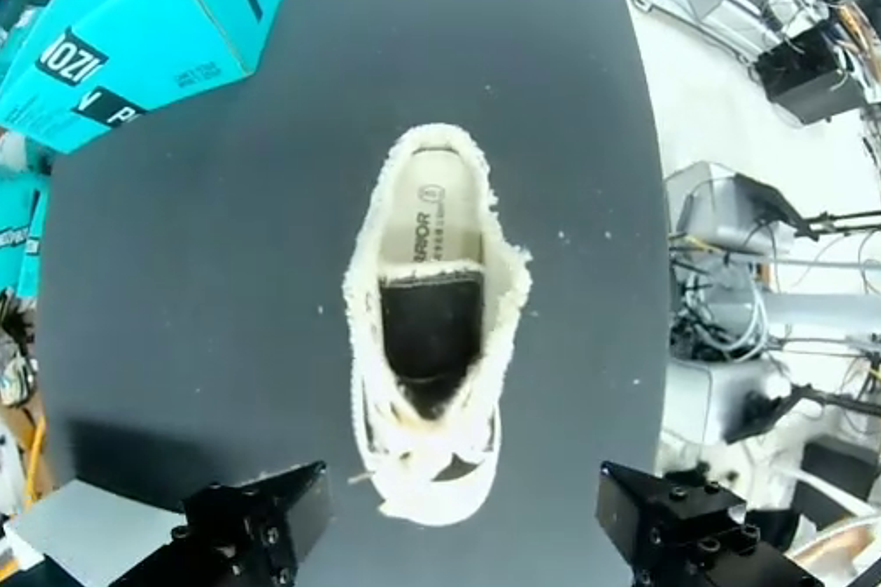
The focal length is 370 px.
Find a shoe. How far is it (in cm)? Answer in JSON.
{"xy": [429, 349], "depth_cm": 20.0}
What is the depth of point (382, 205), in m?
0.194
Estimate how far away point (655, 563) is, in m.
0.066
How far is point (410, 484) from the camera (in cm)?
21.0
